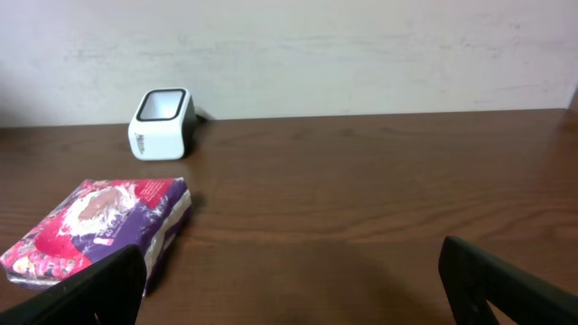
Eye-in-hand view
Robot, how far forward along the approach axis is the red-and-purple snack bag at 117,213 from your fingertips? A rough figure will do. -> 6 inches or so.
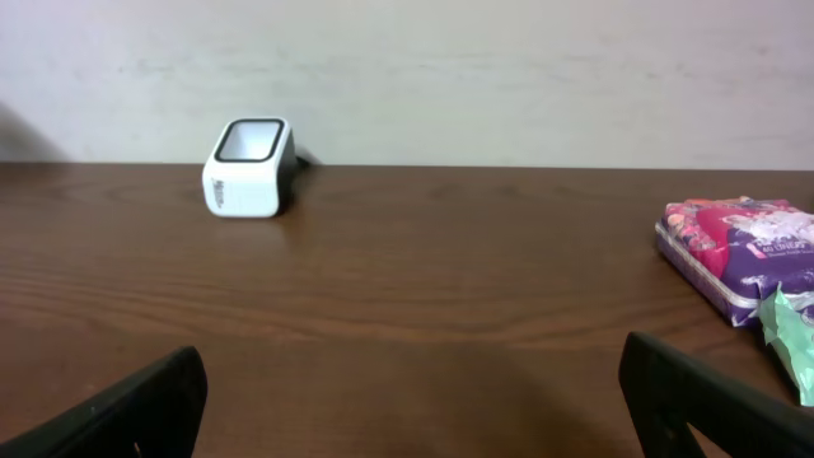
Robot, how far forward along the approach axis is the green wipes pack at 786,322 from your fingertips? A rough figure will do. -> 6 inches or so.
